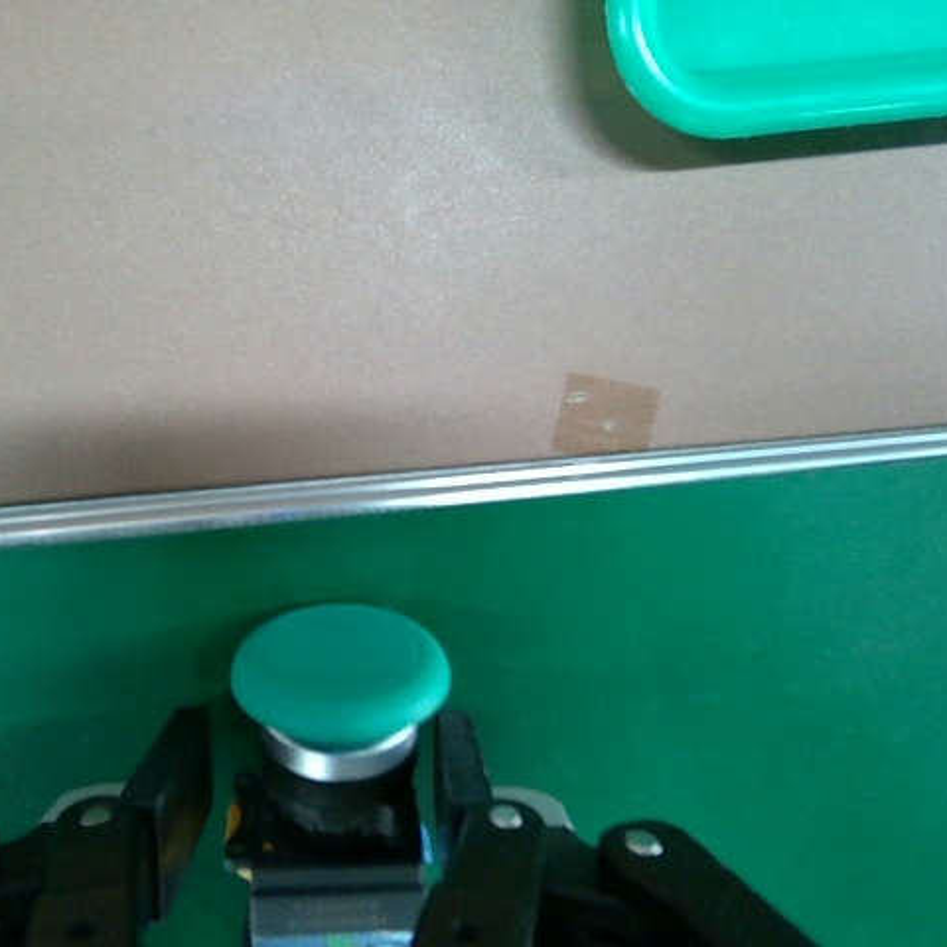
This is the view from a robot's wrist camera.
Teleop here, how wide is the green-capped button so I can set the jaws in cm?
It measures about 3.9 centimeters.
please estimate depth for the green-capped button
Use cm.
Somewhere near 13.7 centimeters.
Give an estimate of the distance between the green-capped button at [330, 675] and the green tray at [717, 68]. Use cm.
19.0 centimeters or so.
